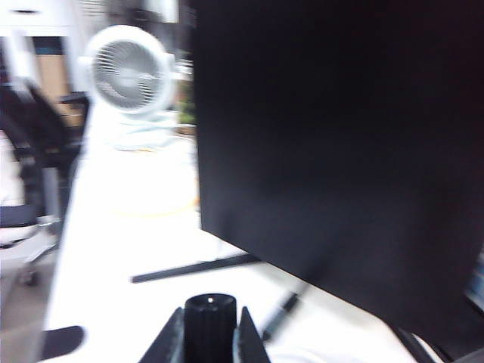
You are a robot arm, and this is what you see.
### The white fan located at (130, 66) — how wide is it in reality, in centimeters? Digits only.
21.2

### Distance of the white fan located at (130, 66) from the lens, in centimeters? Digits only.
89.7

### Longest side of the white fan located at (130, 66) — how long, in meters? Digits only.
0.315

